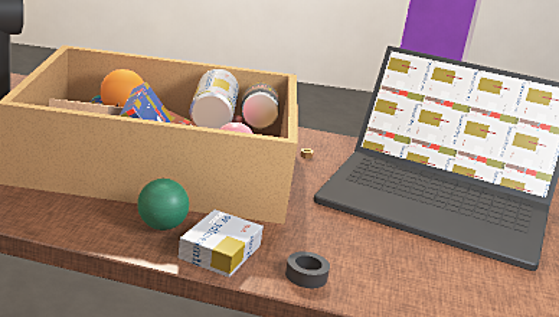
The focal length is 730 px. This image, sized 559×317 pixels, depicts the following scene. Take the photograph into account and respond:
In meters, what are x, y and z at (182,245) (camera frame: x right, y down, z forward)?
(-0.117, 0.105, 0.866)

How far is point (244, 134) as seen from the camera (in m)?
0.948

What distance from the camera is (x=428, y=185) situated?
1.151 metres

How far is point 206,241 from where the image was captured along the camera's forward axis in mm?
865

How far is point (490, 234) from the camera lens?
1.030 m

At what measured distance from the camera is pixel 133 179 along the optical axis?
0.971m

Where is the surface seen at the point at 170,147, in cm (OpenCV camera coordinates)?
(-14.4, -1.4, 95.2)

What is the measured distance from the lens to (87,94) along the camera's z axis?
122.7 cm

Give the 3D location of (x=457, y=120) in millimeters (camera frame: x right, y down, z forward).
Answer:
(283, -61, 1202)

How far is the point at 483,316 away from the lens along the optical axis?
86.4 centimetres

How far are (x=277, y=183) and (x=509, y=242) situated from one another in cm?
32.3

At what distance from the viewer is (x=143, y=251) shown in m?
0.878

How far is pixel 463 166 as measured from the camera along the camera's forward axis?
1.187 meters

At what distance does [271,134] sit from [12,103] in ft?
1.523

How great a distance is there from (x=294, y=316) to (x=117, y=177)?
12.30 inches
